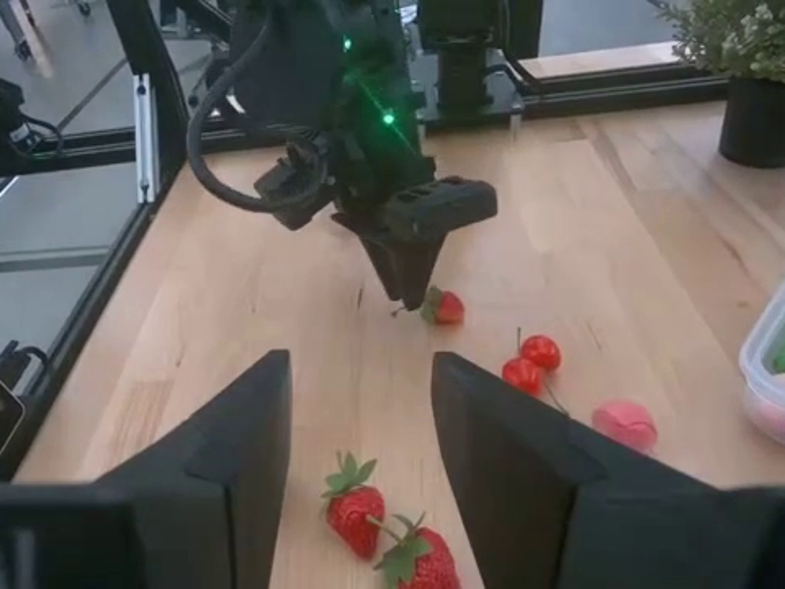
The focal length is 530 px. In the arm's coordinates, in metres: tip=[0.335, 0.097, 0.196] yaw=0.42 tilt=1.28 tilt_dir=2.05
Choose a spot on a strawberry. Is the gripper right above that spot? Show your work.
Strawberry: pixel (354, 508)
Going straight down, the gripper lands: below the image
Gap right in the image: about -0.023 m
Gap up in the image: about 0.077 m
Image right, in the arm's axes = (cos(yaw), sin(yaw)) = (cos(0.42), sin(0.42)) = (0.913, 0.408)
Image up, in the arm's axes = (-sin(yaw), cos(yaw)) = (-0.408, 0.913)
Move = gap right * image right + gap up * image up = -0.023 * (0.913, 0.408) + 0.077 * (-0.408, 0.913) = (-0.052, 0.061) m
Target = tip + move = (0.335, 0.097) + (-0.052, 0.061) = (0.283, 0.158) m
Distance to move = sqrt((-0.052)^2 + 0.061^2) = 0.080 m
Lined up (within 0.02 m)? 0.080 >= 0.02, so no
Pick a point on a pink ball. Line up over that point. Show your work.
Pink ball: pixel (622, 419)
Going straight down, the gripper lands: below the image
Gap right in the image: about 0.131 m
Gap up in the image: about 0.118 m
Image right, in the arm's axes = (cos(yaw), sin(yaw)) = (cos(0.42), sin(0.42)) = (0.913, 0.408)
Image up, in the arm's axes = (-sin(yaw), cos(yaw)) = (-0.408, 0.913)
Move = gap right * image right + gap up * image up = 0.131 * (0.913, 0.408) + 0.118 * (-0.408, 0.913) = (0.071, 0.161) m
Target = tip + move = (0.335, 0.097) + (0.071, 0.161) = (0.406, 0.258) m
Distance to move = sqrt(0.071^2 + 0.161^2) = 0.176 m
Lined up before the move (within 0.02 m)? 0.176 >= 0.02, so no
